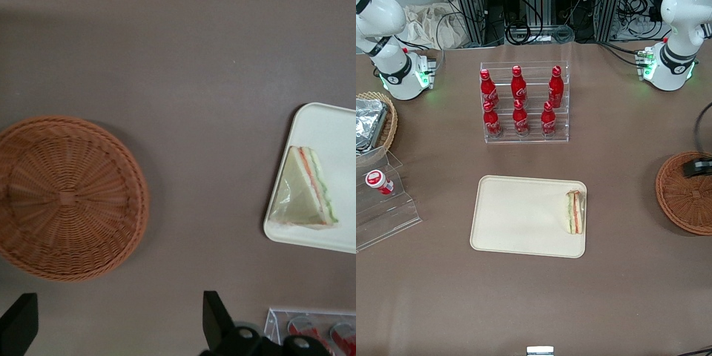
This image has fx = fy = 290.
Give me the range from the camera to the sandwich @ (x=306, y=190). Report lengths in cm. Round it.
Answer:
Its depth is about 55 cm.
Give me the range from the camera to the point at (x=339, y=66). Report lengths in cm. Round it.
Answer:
Its depth is about 52 cm.
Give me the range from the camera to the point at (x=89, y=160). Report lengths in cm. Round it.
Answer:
Its depth is about 50 cm.
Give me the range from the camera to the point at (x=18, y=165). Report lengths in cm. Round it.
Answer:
Its depth is about 49 cm.
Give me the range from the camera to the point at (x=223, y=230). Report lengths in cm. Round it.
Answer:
Its depth is about 56 cm.
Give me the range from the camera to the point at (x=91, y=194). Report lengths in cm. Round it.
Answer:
Its depth is about 52 cm.
